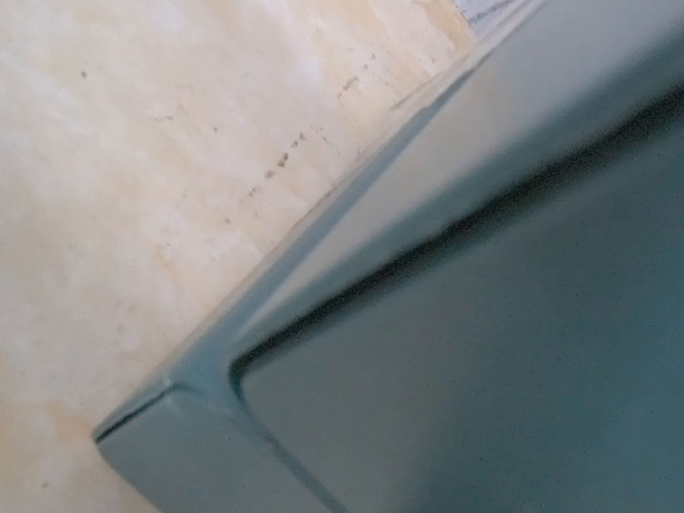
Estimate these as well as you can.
> Tell me if point column 17, row 149 is beyond 8.6 cm from the camera. Write 1 for yes and 0 for no.
1
> What is the distance between the camera and point column 68, row 289? Give it in cm.
12.0 cm.
> How far apart, point to point, are point column 17, row 149 and point column 68, row 289? Give it in cm.
3.2 cm.
> Which of the two, point column 197, row 311 or point column 362, row 38, is further from the camera?
Point column 362, row 38.
> If you measured straight from point column 175, row 472 to point column 197, row 311 with a ruler, what would you get? Give it in cm.
4.5 cm.
> Depth order question: does point column 312, row 163 come after point column 175, row 472 going away from the camera? Write 1 for yes and 0 for no.
1
> How far does point column 194, row 196 lie from the point of view of this shot? Give it in cm.
14.7 cm.
